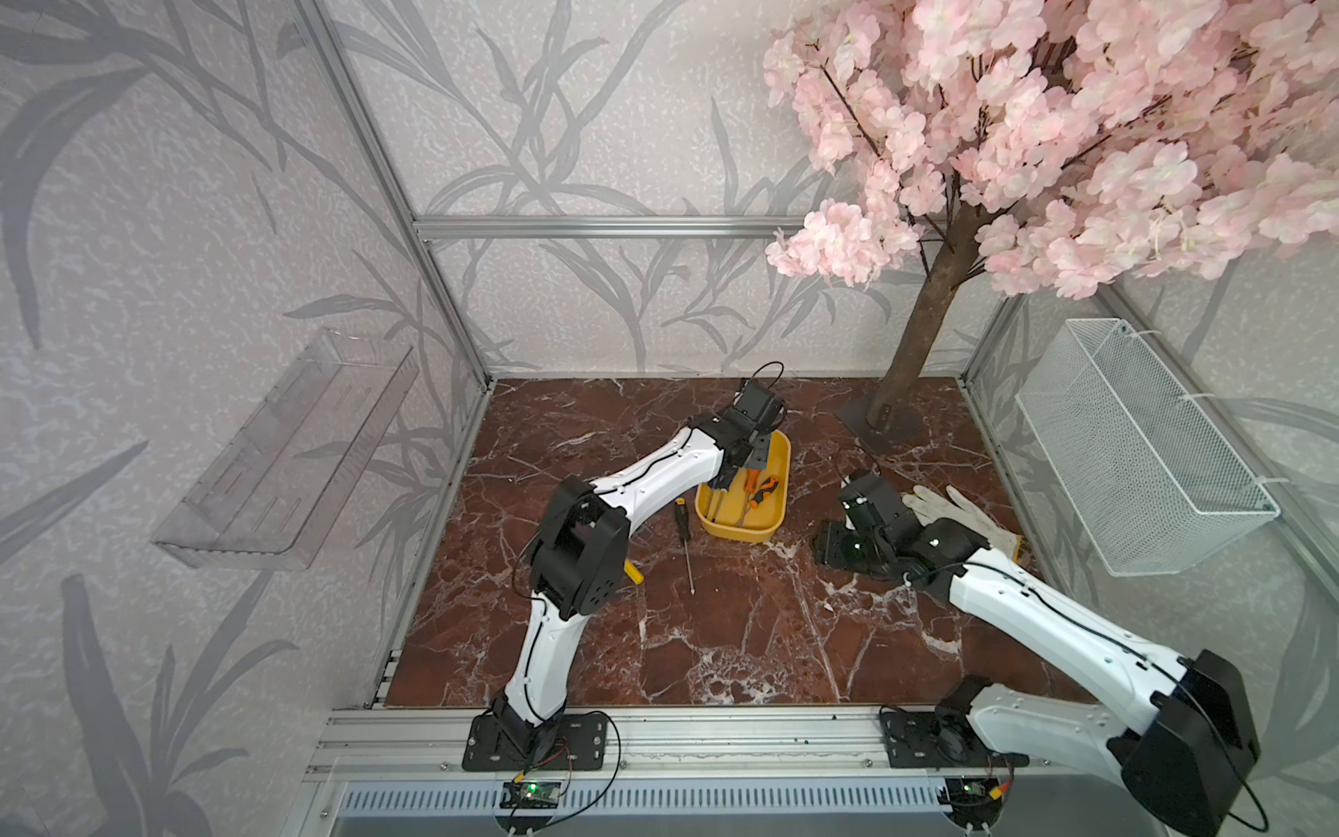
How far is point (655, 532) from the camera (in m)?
0.970
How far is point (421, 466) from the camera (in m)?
1.033
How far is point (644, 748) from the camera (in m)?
0.751
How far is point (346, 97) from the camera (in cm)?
77.4
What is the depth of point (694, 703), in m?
0.785
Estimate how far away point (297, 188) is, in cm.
71.7
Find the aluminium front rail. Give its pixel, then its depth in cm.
(641, 741), 76.2 cm
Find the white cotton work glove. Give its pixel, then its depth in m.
(926, 506), 0.998 m
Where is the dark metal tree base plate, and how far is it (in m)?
(911, 430), 1.126 m
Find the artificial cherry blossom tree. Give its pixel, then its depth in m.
(1079, 149), 0.565 m
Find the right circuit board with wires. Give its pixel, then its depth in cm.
(977, 801), 72.6 cm
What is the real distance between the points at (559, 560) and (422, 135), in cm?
76.1
